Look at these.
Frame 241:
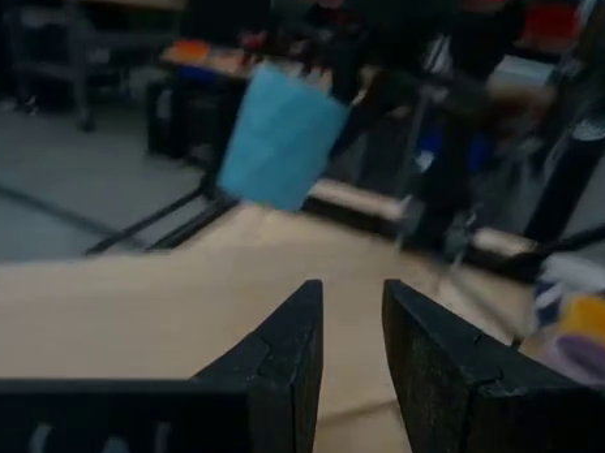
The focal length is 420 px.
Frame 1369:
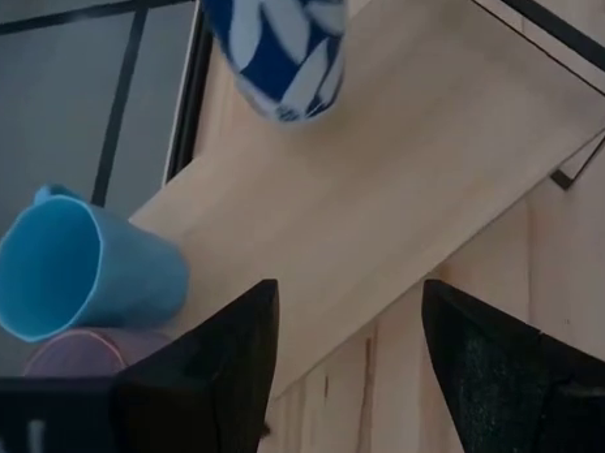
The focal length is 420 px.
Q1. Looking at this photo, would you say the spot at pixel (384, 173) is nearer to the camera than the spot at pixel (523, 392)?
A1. no

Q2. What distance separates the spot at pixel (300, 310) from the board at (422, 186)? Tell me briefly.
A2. approx 12.0 centimeters

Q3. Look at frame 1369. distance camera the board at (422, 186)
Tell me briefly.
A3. The camera is 28.7 centimeters from the board at (422, 186).

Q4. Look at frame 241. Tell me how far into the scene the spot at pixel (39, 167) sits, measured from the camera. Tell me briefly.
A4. I'd say 281.5 centimeters.

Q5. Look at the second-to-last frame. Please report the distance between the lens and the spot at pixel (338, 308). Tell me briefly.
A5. About 35.0 centimeters.

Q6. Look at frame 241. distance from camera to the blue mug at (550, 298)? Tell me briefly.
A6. I'd say 56.7 centimeters.

